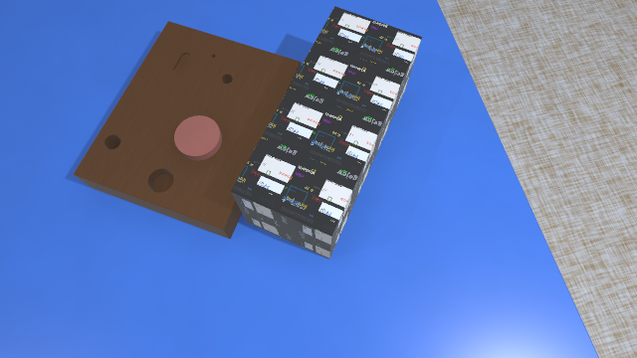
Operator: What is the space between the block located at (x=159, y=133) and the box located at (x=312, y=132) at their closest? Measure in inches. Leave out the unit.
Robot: 0.4
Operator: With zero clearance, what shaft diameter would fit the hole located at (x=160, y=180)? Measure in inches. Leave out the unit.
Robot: 1.0
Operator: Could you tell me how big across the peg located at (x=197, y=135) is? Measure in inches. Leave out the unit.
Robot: 1.8
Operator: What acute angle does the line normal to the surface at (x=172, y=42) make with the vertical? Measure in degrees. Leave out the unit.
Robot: 0
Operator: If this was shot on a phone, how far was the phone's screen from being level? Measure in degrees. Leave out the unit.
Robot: 22
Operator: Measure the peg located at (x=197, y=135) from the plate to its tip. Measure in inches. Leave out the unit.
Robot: 0.4
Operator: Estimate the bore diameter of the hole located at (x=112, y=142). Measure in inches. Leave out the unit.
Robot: 0.7
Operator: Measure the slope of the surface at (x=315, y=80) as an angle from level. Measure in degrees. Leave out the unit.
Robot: 0
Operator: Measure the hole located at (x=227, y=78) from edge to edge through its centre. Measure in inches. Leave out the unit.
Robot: 0.5
